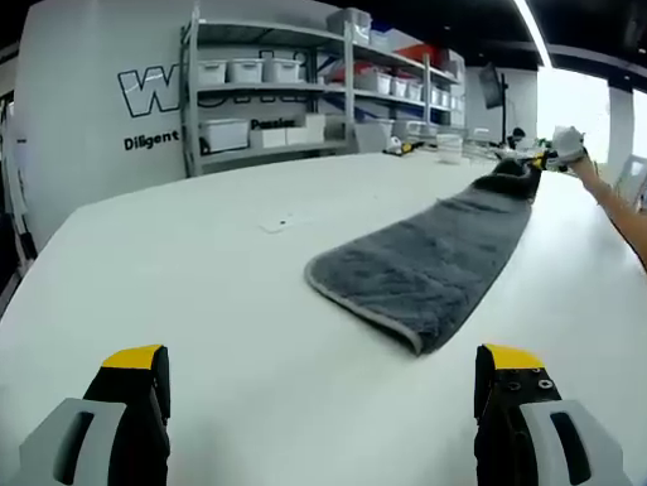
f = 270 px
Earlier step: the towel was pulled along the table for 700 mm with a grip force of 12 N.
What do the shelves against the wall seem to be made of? The shelves seem to be made of grey metal.
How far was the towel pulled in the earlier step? It was pulled 700 mm along the table.
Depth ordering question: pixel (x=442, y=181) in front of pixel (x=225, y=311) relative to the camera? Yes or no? no
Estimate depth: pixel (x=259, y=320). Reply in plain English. Along the camera's viewing axis, pixel (x=259, y=320) is 21.8 cm out.
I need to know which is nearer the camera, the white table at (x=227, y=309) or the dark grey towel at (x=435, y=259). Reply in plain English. Weighing the white table at (x=227, y=309) against the dark grey towel at (x=435, y=259) for camera distance, the nearer is the white table.
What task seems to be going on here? A towel seems to be getting spread out or folded on the table.
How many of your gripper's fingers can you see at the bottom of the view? Two of my gripper's fingers are visible, one on each side.
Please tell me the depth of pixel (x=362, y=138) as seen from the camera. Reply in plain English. From the lens, pixel (x=362, y=138) is about 241.9 cm away.
